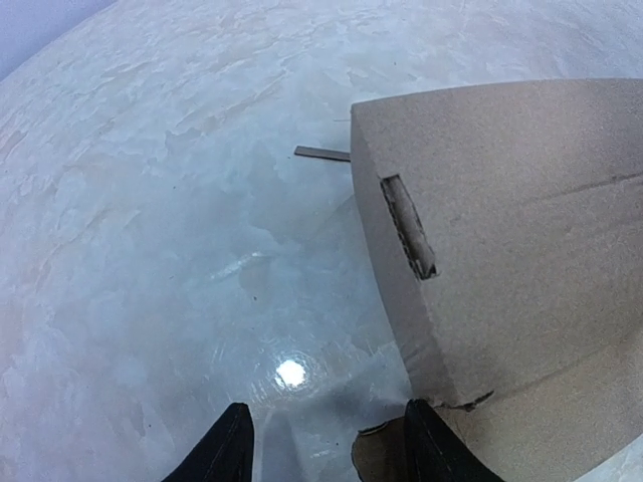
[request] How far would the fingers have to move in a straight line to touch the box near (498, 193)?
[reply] ~7.9 cm
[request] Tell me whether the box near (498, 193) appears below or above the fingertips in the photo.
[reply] above
